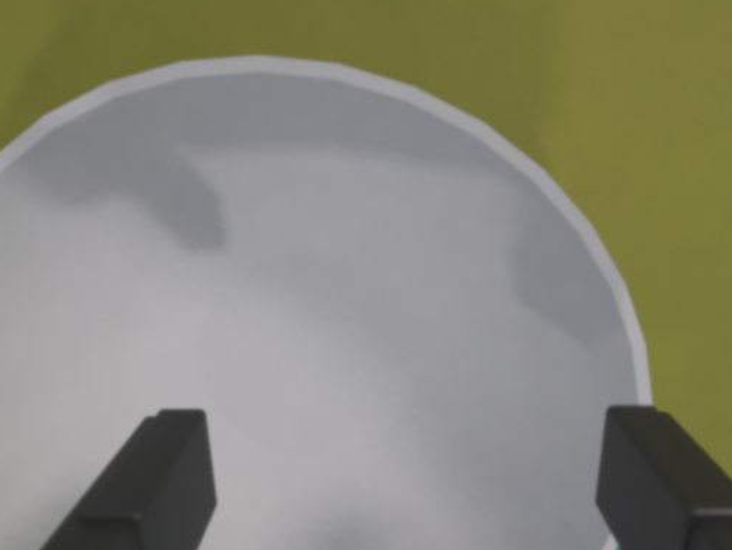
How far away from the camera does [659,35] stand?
0.16m

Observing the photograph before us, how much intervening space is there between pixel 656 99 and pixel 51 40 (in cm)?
17.9

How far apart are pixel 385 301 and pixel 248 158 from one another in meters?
0.06

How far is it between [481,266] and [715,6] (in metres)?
0.10

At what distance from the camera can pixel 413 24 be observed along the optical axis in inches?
6.29

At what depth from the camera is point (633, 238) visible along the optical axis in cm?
17.3

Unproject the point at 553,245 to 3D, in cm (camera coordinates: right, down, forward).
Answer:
(4.5, -0.7, 13.1)

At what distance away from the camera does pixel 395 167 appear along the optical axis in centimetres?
14.4

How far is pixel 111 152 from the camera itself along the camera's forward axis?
13.4cm

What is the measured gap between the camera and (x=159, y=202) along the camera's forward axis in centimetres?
15.6

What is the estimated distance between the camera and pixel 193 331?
185 millimetres

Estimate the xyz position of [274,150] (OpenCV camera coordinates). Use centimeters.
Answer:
(-2.4, -3.3, 14.7)

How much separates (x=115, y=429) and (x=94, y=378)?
0.063ft

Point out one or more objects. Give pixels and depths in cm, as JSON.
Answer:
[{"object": "bowl", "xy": [309, 337], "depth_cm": 18.4}]

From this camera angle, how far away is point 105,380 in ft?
0.58
